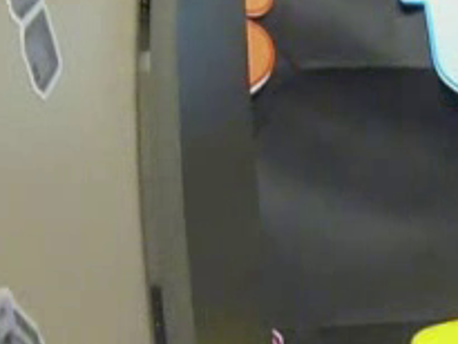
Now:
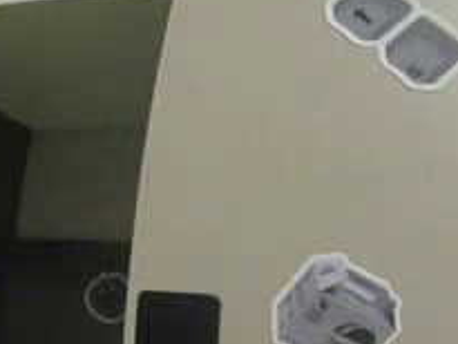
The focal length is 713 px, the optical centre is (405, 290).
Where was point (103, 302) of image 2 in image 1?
out of view
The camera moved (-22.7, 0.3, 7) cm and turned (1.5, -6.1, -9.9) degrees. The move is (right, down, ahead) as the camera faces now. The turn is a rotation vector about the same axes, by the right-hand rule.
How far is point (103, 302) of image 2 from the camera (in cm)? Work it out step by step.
Match in image 1: out of view, so can't triangulate
Depth by eye ≈ 54.0 cm
